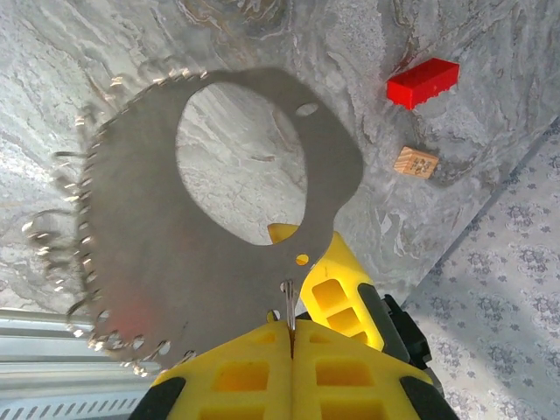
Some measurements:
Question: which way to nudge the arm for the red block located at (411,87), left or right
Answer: Right

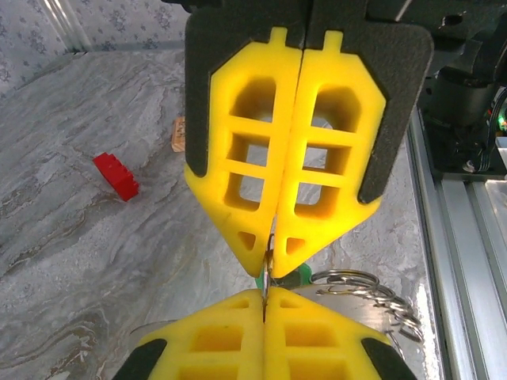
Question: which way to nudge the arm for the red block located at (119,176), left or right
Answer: Left

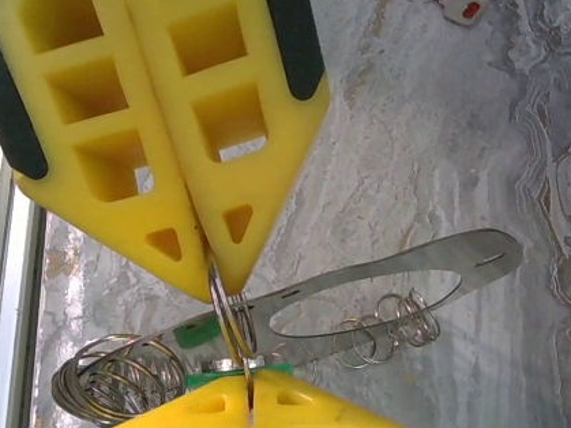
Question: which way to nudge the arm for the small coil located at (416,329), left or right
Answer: Right

